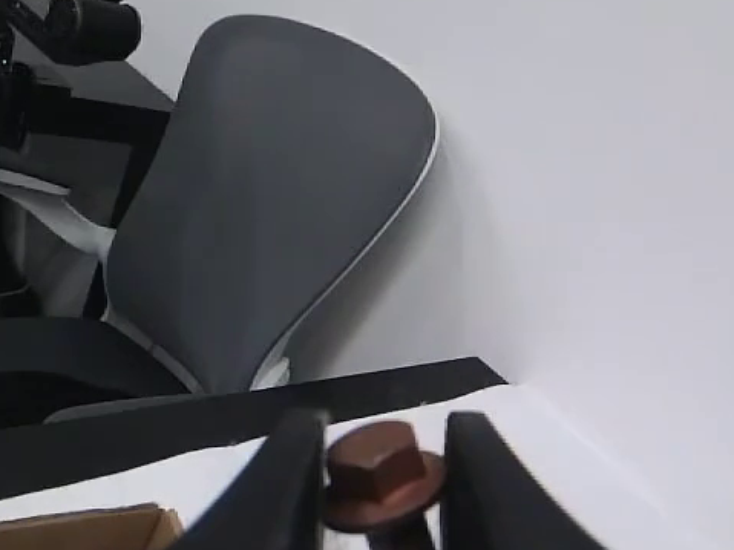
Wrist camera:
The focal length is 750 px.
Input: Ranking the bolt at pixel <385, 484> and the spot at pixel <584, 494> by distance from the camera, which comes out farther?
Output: the spot at pixel <584, 494>
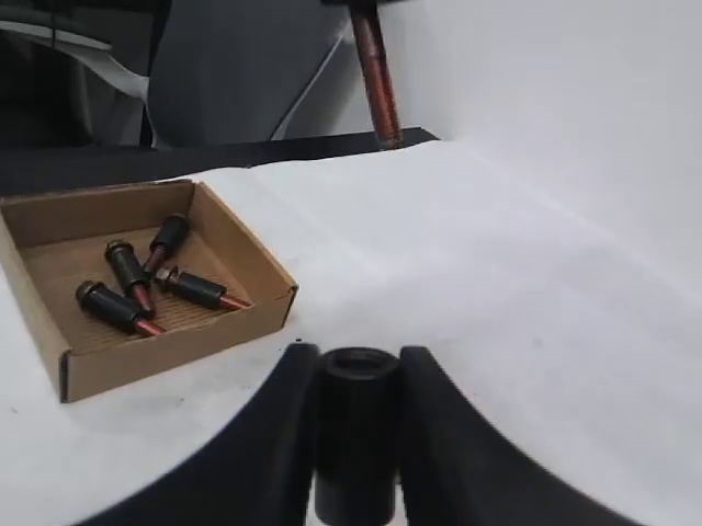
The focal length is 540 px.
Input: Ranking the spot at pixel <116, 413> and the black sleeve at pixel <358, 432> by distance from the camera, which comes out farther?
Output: the spot at pixel <116, 413>
